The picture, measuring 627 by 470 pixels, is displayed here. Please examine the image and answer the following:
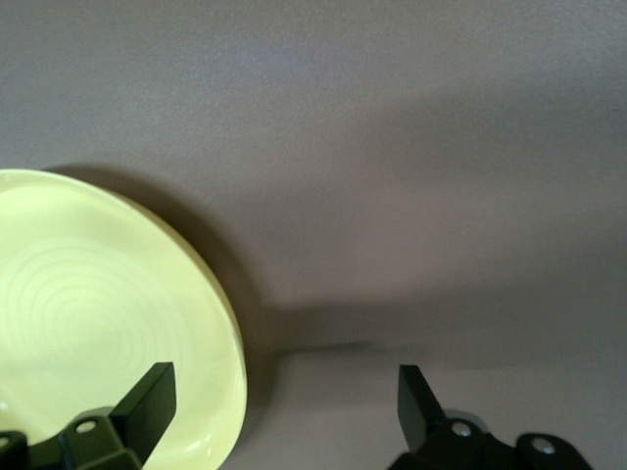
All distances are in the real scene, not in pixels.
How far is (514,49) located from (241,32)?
0.322ft

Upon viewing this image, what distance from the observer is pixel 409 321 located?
0.17 meters

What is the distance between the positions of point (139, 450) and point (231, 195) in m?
0.10

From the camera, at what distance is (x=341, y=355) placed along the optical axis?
17.7 cm

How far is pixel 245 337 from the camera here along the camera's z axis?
0.18 m

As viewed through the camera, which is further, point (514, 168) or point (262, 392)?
point (262, 392)

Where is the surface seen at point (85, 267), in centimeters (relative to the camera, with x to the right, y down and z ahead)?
(-11.2, 1.5, 18.3)

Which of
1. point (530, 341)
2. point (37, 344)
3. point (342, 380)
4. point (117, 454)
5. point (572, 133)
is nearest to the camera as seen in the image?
point (117, 454)

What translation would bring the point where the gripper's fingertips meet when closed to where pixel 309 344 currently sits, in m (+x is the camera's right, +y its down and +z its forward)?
(0.008, -0.009, 0.014)

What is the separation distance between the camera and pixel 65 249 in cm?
18.1

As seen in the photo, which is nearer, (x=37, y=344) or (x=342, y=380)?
(x=342, y=380)

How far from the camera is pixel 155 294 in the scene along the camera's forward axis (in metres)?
0.18

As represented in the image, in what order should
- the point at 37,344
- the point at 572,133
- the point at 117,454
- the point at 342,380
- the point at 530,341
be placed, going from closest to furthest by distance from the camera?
the point at 117,454 → the point at 572,133 → the point at 530,341 → the point at 342,380 → the point at 37,344

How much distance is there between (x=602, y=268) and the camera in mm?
146

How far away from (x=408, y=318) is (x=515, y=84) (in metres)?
0.10

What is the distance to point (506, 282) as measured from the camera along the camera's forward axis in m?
0.15

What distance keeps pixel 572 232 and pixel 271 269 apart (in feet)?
0.40

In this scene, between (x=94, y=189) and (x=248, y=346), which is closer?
(x=94, y=189)

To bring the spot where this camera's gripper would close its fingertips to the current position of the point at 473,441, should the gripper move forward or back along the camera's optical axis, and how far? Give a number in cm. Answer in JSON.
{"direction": "back", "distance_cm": 6.4}

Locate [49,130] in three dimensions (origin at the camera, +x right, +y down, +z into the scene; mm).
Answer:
(-118, -47, 166)

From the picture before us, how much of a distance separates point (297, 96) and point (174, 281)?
0.10 metres

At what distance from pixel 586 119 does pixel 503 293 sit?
0.07 m

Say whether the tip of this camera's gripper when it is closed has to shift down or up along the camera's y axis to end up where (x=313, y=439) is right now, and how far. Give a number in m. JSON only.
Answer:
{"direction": "down", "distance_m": 0.044}

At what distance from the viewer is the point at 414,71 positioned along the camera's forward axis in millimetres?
136

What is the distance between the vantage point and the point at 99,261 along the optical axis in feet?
0.59

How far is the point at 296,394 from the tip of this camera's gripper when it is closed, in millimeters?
30

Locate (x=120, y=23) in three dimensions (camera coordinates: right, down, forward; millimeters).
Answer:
(-77, -84, 148)
